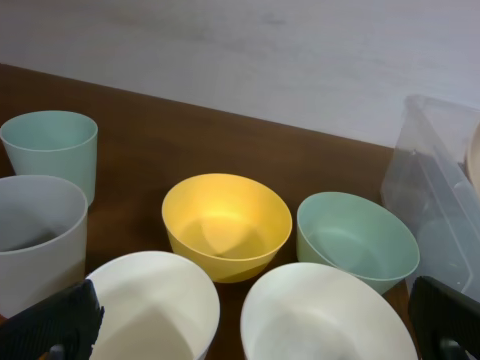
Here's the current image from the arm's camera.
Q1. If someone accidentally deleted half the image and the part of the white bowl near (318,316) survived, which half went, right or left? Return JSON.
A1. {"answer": "left"}

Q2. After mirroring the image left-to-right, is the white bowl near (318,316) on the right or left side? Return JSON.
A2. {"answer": "left"}

